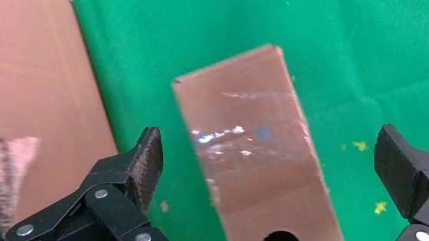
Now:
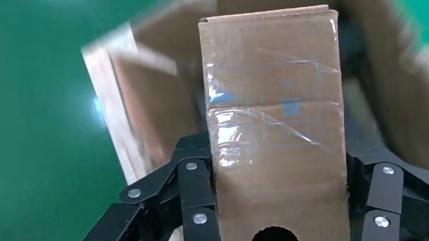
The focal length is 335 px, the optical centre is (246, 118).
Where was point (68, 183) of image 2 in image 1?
out of view
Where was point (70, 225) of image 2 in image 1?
out of view
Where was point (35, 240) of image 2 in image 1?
out of view
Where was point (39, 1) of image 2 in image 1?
out of view
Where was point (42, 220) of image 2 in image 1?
out of view
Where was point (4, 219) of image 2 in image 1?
out of view
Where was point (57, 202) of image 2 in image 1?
out of view
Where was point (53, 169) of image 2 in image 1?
out of view
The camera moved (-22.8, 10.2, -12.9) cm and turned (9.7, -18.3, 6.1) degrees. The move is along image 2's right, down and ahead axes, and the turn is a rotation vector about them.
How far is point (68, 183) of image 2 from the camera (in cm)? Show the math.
Same point in image 1: out of view, so can't triangulate
Depth by eye ≈ 57.6 cm
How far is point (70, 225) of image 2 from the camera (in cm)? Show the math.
Same point in image 1: out of view, so can't triangulate
Depth by eye ≈ 57.4 cm
